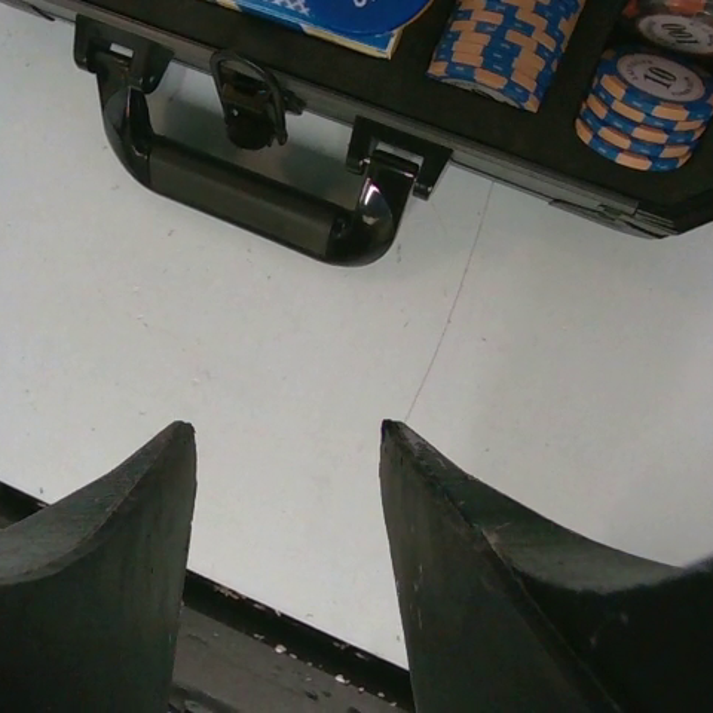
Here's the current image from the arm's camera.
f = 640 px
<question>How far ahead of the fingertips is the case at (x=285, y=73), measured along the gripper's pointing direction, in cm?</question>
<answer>14.1 centimeters.</answer>
